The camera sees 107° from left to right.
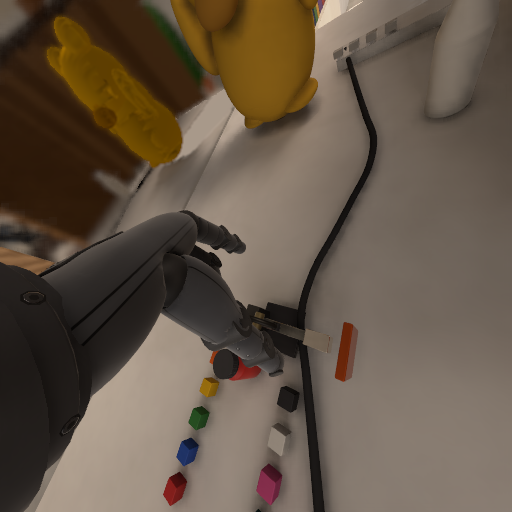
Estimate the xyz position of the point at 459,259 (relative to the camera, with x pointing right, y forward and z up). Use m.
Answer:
(0.332, 0.308, -0.006)

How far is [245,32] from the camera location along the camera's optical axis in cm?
51.6

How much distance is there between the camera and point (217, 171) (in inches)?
34.26

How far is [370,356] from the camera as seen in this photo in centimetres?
31.4

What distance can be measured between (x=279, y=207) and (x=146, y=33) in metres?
0.860

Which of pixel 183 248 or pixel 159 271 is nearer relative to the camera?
pixel 159 271

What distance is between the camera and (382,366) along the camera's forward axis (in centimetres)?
30.2

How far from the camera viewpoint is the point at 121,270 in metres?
0.061

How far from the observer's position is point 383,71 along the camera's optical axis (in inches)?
22.92

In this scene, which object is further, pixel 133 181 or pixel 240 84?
pixel 133 181

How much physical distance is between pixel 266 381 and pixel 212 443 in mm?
170

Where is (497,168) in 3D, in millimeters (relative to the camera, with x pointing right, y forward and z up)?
(425, 332, 154)

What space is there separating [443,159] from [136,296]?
1.874 feet

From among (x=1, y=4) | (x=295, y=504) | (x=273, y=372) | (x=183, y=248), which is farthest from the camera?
(x=1, y=4)

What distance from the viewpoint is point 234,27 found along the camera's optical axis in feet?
1.707

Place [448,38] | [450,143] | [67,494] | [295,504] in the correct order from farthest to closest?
[67,494]
[450,143]
[448,38]
[295,504]

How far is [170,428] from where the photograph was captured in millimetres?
448

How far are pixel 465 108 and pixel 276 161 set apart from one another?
462 millimetres

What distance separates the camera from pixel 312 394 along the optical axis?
0.317 metres

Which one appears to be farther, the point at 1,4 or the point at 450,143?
the point at 1,4

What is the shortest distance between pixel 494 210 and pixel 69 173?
101.6cm

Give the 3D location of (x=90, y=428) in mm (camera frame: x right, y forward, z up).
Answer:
(-517, 590, -539)

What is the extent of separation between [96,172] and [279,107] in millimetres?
660
